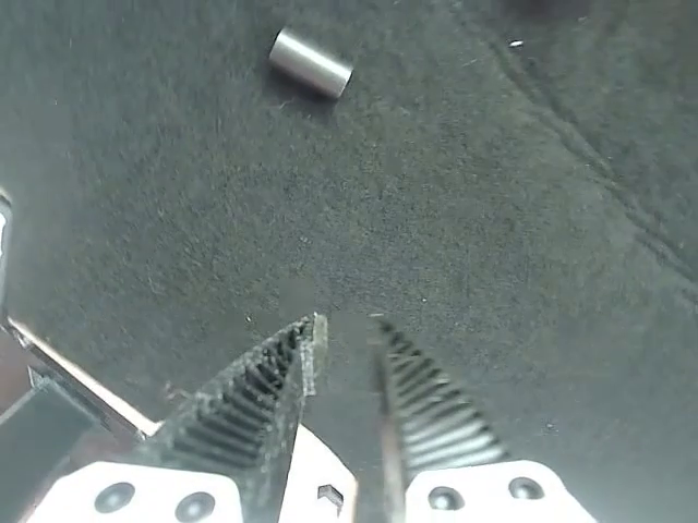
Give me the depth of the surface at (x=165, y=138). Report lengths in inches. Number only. 9.4
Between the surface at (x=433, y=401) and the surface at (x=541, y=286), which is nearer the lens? surface at (x=433, y=401)
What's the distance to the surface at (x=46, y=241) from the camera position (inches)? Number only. 9.7
